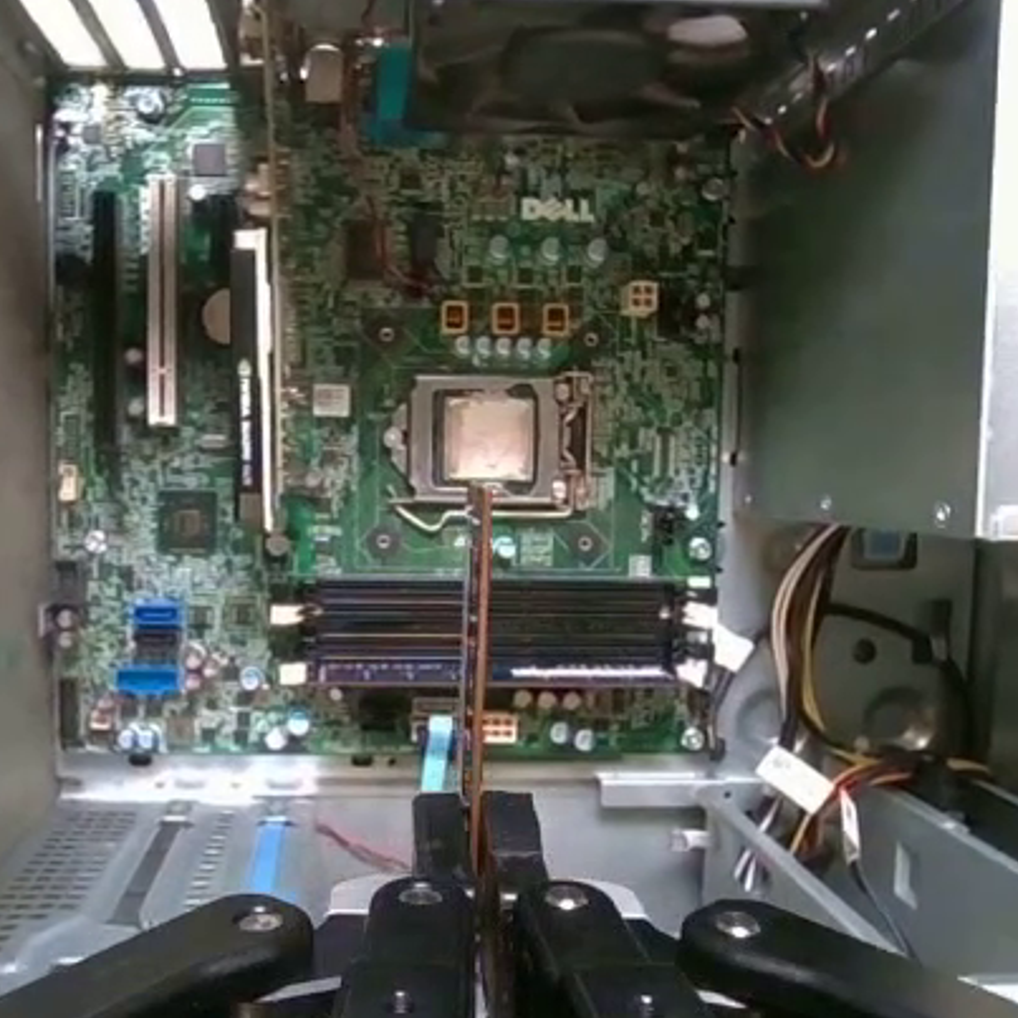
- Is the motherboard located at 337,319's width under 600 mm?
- Yep.
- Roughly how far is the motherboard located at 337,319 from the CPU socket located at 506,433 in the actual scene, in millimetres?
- ~74 mm.
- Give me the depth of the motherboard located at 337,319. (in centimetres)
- ~36.4 cm.
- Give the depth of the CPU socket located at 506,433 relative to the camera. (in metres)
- ~0.364 m.
